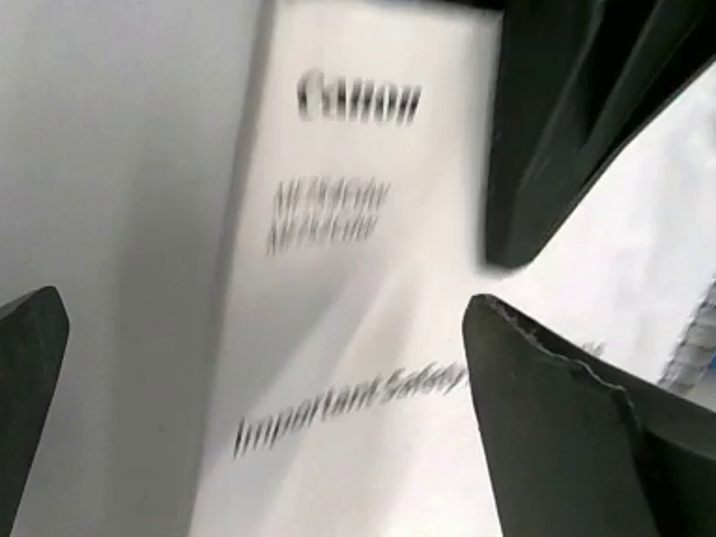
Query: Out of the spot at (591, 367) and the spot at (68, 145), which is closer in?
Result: spot at (591, 367)
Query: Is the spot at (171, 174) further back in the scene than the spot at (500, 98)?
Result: yes
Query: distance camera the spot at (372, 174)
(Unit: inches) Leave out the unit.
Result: 5.9
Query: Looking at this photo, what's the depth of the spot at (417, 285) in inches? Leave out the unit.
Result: 6.9
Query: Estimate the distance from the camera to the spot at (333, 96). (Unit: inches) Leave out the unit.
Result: 5.3
